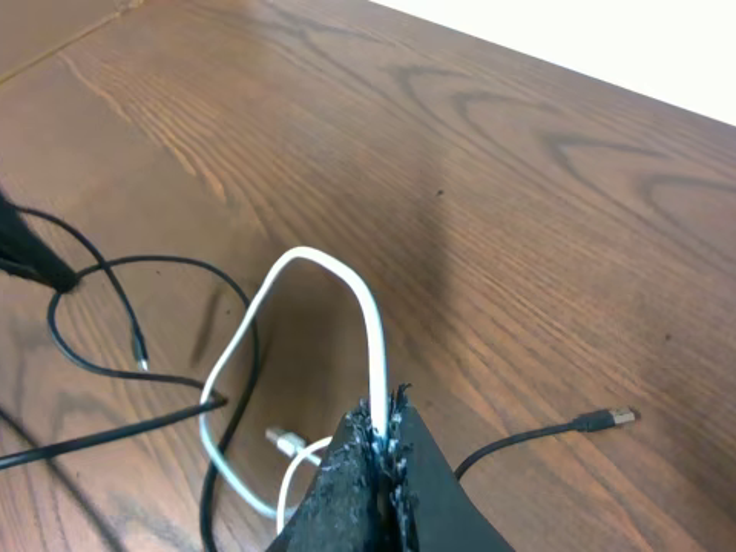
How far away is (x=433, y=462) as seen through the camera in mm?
71

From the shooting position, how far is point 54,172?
0.577 m

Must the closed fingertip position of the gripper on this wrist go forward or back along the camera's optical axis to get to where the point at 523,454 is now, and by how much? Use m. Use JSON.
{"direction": "forward", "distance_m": 0.218}

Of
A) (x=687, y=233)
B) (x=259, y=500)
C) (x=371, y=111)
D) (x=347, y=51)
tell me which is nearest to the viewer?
(x=259, y=500)

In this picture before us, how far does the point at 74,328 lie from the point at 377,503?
0.454m

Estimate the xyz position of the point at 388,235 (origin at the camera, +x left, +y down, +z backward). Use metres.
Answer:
(-0.018, -0.035, -0.433)

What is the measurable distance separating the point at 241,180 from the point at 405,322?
9.58 inches

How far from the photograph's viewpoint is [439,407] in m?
0.340

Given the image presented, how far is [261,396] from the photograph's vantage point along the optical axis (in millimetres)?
368

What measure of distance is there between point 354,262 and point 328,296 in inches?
1.49

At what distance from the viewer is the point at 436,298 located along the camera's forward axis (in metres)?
0.388

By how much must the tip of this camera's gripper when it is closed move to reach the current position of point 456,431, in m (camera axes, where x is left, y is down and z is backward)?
(-0.059, 0.068, -0.234)

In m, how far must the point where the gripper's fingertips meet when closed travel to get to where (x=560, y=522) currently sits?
0.250

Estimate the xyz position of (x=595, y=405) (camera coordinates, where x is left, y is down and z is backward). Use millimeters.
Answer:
(-148, 84, -322)

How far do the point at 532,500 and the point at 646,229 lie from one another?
0.748 ft

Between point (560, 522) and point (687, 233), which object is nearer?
point (560, 522)

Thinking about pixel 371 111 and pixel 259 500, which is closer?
pixel 259 500

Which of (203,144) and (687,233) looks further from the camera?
(203,144)

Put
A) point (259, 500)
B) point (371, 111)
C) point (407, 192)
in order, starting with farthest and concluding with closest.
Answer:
point (371, 111) → point (407, 192) → point (259, 500)

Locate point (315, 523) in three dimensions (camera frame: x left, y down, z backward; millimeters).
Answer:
(7, 30, -61)

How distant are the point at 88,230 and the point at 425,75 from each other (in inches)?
15.58

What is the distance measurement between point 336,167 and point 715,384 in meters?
0.356

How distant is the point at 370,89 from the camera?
1.822ft

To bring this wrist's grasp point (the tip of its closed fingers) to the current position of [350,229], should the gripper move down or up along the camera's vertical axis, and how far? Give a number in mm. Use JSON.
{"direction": "up", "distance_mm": 76}

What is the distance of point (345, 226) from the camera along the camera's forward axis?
0.448m

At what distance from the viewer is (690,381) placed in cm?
31.9

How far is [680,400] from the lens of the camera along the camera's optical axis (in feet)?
1.029
